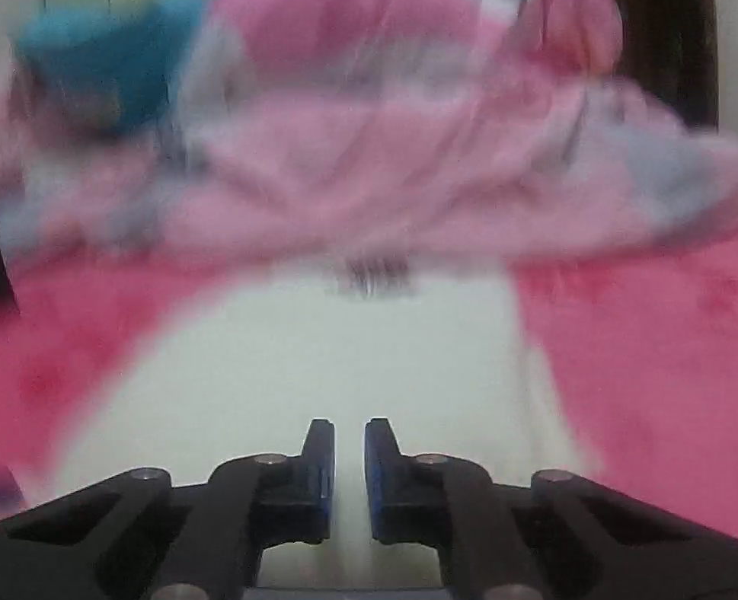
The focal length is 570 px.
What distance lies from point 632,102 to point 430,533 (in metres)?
0.926

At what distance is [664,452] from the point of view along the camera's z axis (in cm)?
28.7

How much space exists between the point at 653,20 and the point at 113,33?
7.540 ft

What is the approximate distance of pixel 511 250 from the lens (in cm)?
60.3

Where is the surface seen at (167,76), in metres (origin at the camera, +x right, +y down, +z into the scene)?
(-0.338, -0.382, 0.869)

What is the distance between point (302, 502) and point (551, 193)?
61.6 cm

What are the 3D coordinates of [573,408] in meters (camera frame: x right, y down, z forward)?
(0.130, 0.068, 0.338)

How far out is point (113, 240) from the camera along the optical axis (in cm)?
74.5

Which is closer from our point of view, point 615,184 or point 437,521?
point 437,521

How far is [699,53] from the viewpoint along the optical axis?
1807 millimetres

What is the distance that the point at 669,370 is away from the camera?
0.373 m

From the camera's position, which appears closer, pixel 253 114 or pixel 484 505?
pixel 484 505

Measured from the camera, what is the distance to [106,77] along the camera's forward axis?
33.02 inches

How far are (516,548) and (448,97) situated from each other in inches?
27.45

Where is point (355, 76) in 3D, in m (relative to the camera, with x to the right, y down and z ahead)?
(-0.017, -0.314, 0.755)

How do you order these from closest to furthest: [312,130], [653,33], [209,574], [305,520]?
[209,574] → [305,520] → [312,130] → [653,33]

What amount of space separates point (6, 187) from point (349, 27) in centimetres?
63.3

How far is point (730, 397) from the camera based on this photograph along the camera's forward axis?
33.0 centimetres

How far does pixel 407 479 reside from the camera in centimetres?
9.1

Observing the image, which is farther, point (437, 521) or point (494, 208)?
point (494, 208)

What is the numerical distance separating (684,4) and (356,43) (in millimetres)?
1899

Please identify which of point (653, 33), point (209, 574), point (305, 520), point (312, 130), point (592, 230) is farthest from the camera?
point (653, 33)

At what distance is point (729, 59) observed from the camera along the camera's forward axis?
64.46 inches
